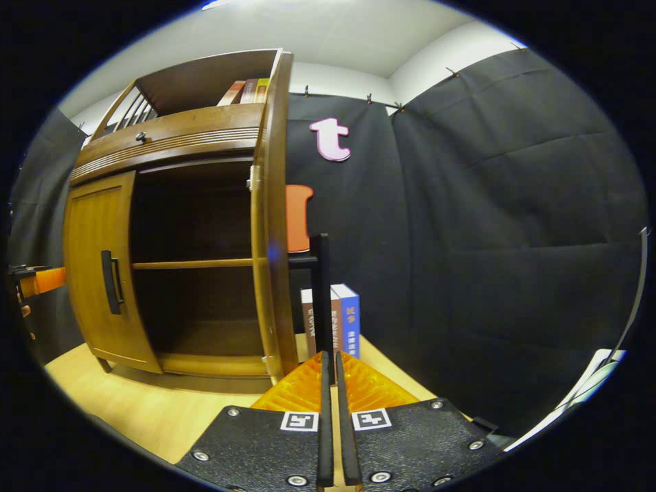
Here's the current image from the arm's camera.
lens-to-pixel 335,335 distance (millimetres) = 433
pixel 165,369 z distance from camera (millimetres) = 323
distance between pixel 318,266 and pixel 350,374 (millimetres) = 82
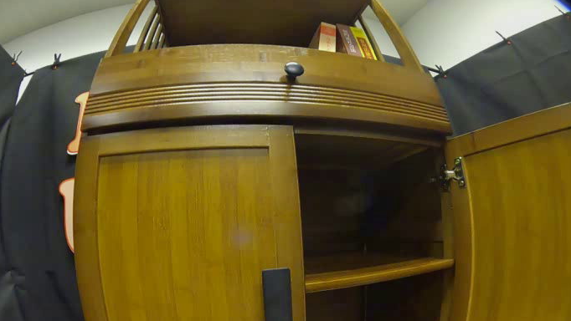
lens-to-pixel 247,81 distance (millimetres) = 360
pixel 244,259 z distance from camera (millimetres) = 288
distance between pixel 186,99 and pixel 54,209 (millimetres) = 789
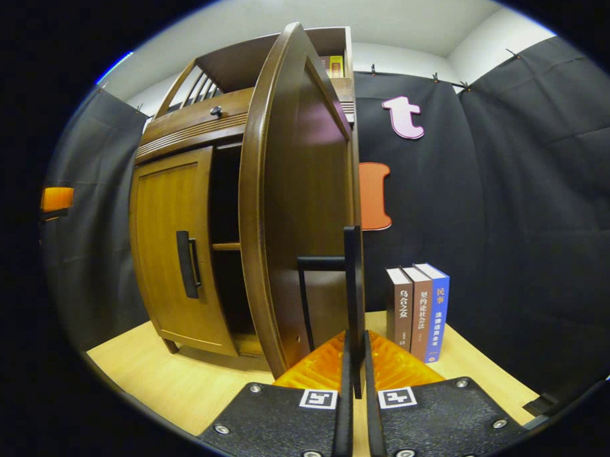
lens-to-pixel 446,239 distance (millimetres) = 743
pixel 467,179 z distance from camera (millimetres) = 712
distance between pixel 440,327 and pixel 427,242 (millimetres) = 498
